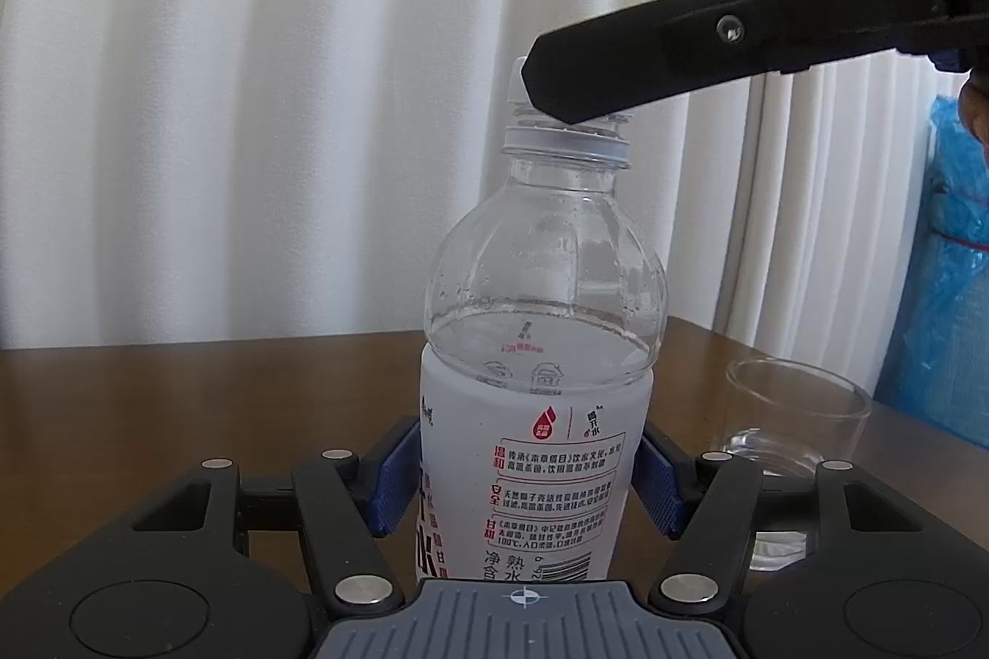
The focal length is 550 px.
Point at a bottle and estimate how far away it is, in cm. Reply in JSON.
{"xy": [548, 297], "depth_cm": 11.4}
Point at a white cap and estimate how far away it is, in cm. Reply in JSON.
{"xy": [597, 142], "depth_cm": 11.8}
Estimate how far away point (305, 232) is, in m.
0.458
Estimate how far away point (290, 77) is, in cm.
41.2
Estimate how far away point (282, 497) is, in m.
0.086
